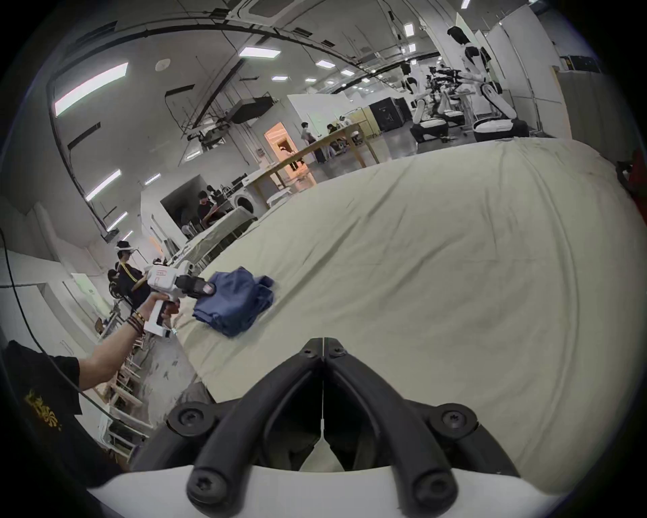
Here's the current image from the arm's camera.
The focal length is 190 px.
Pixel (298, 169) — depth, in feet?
23.4
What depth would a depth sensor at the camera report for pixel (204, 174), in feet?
19.6
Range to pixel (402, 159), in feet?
2.7
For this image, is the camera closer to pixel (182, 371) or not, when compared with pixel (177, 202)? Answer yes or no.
Yes.
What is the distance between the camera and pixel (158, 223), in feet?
16.8
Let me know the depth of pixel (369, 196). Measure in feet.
2.0
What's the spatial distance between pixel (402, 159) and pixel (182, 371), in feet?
7.2
